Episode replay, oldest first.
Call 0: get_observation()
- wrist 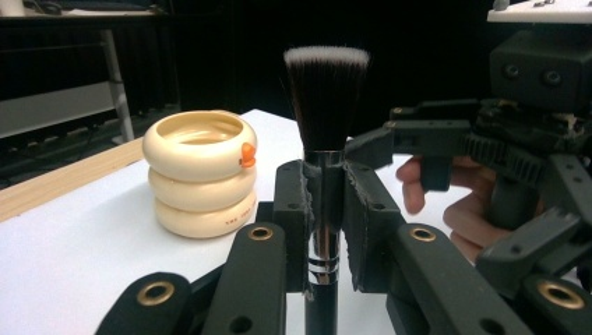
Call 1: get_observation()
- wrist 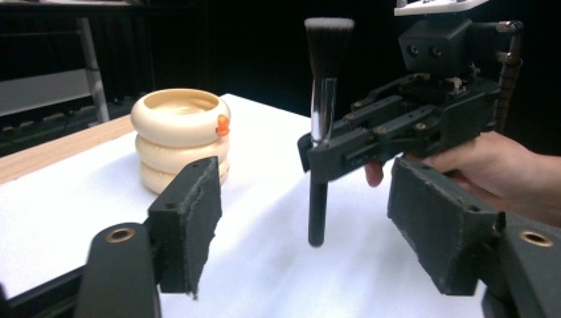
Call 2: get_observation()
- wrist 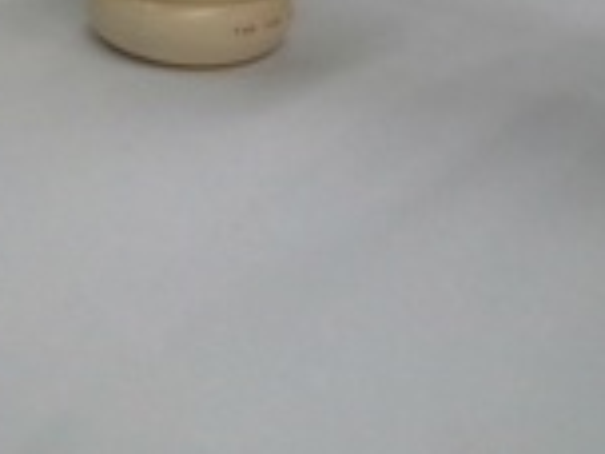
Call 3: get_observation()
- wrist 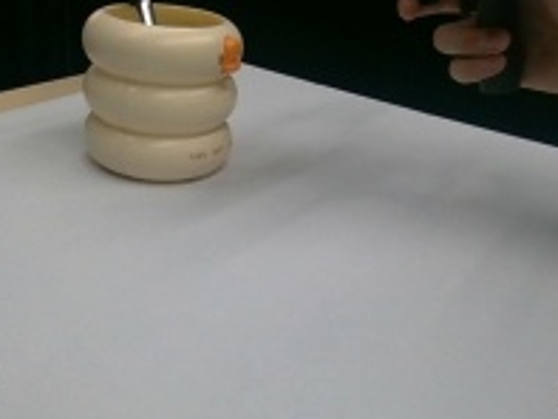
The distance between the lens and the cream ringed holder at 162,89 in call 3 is thirty-seven centimetres.
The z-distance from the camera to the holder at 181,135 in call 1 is twenty-seven centimetres.
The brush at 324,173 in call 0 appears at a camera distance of eight centimetres.
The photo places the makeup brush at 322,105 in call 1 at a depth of seventeen centimetres.
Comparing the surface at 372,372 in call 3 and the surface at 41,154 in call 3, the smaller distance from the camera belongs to the surface at 372,372 in call 3.
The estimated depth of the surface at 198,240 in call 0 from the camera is twenty-nine centimetres.
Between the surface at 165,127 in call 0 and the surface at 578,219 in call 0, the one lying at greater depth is the surface at 165,127 in call 0.
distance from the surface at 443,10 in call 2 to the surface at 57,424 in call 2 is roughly thirty-seven centimetres
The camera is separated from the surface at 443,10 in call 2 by fifty-one centimetres.
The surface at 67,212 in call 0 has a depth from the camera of thirty-one centimetres.
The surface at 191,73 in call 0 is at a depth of one hundred fifty-one centimetres.
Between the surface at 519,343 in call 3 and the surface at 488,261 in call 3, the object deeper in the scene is the surface at 488,261 in call 3.
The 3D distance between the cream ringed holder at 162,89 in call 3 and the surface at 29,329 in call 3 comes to eighteen centimetres.
